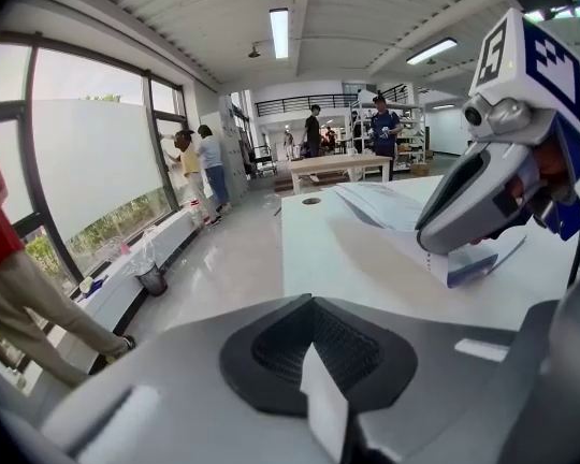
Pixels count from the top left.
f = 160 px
The surface at 186,153 lies at a distance from the surface at 220,154 of about 0.81 m.
The surface at 294,286 and the surface at 409,183 sit about 0.59 m from each other.
The range from the camera to the surface at 294,286 is 0.21 m.
The surface at 345,164 lies at roughly 1.36 m from the camera.
